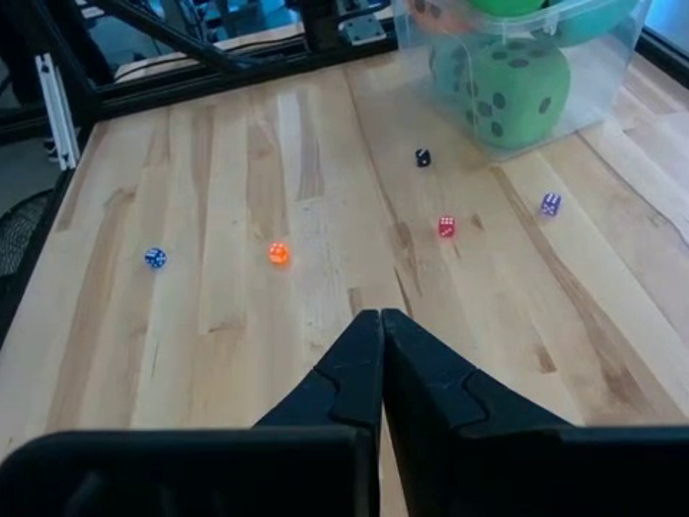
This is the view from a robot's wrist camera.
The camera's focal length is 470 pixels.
Where do I need to move, side to side and up and down, to be pointing at the bright green die near (516, 92)? In centimetres, please. Format: JSON Positive means right and up.

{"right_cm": 14.7, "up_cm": 4.5}

would 20 centimetres of forward travel leave the gripper short of the tiny red die near (447, 223)
Format: JSON

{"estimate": true}

can u tell if the orange die near (277, 249) is left or right of gripper
Format: JSON

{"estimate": "left"}

Is it a move to the right to line the TCP up with the tiny red die near (447, 223)? Format: JSON

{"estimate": true}

